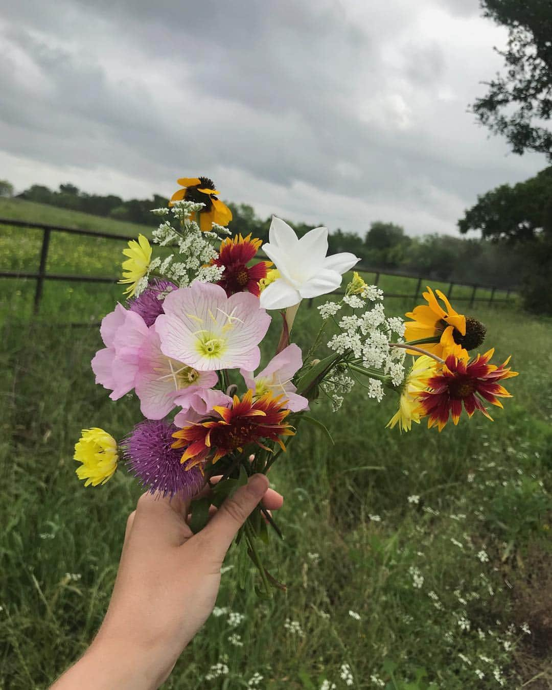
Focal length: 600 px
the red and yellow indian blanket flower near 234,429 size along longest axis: 2.4 inches
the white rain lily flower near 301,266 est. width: 2.0 inches
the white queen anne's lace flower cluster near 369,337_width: 2.1 inches
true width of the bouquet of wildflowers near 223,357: 8.7 inches
